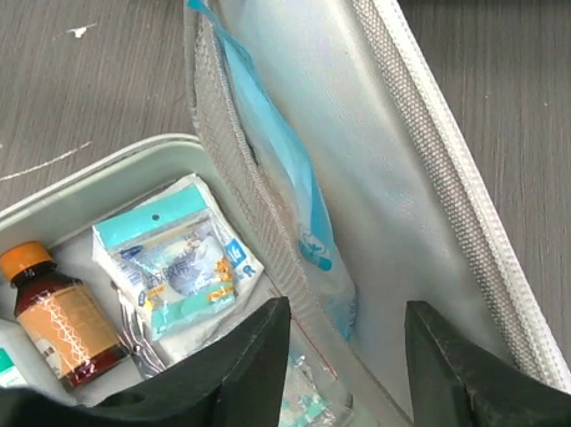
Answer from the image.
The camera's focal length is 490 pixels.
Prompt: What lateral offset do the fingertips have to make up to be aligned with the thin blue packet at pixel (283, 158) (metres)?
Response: About 0.020 metres left.

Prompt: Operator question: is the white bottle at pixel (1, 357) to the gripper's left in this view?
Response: yes

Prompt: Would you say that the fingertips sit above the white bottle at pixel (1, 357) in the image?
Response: Yes.

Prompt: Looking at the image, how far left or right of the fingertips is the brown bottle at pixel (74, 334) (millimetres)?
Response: It's 176 millimetres left.

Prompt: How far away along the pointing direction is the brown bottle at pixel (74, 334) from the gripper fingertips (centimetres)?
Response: 7.6 centimetres or so.

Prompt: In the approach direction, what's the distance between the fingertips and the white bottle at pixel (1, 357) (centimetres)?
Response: 5.8 centimetres or so.

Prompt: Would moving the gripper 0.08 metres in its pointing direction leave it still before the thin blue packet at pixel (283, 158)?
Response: no

